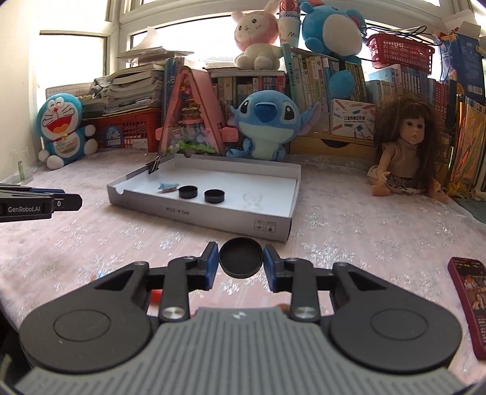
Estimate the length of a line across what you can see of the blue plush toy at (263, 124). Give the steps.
Actual span ≈ 18.3 cm
Edges: (233, 122), (310, 128)
Apparent span = √((310 - 233)² + (128 - 122)²) = 77 px
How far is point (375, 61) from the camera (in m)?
0.514
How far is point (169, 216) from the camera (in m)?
0.311
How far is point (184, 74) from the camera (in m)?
0.462
